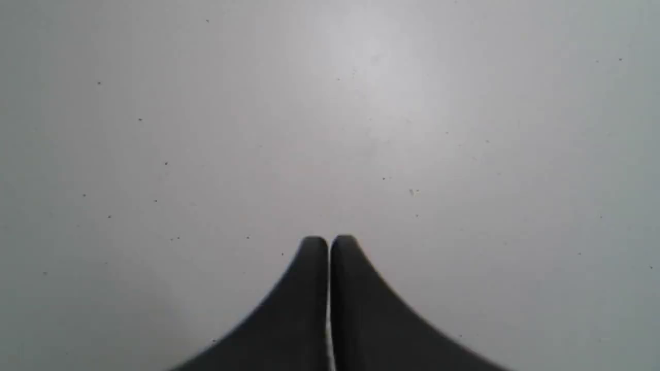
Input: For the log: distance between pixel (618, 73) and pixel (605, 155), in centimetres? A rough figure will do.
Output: 4cm
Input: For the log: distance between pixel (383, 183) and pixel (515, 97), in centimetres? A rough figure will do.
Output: 8cm
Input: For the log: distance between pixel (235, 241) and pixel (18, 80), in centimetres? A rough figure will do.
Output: 12cm
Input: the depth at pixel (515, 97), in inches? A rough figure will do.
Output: 9in
